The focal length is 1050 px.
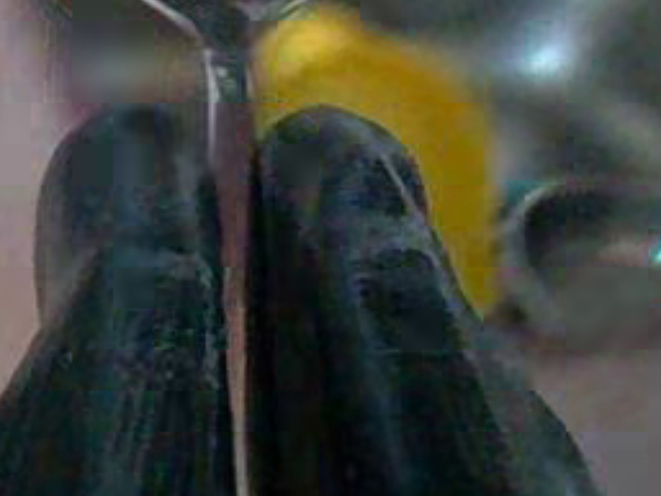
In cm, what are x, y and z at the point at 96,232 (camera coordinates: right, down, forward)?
(-1.8, -0.1, 7.8)

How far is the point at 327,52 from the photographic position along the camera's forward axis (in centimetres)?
41.0

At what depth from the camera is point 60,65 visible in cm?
21.9

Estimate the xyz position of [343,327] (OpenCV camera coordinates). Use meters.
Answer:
(0.001, 0.005, 0.070)

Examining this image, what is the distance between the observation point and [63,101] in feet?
0.683

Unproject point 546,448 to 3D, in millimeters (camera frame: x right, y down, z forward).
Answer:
(13, 12, 66)

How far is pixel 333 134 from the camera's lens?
0.100 metres

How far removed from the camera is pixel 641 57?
1.929 feet

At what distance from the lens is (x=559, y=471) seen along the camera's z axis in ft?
0.214

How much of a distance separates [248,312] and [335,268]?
0.075 feet

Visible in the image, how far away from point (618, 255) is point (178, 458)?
0.437 m

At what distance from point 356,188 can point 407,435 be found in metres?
0.029

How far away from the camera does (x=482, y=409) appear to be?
66 mm

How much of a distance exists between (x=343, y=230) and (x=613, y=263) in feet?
1.347

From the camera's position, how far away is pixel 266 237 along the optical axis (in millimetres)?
96

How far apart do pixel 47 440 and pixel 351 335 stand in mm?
21

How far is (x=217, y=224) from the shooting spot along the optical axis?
8.6cm
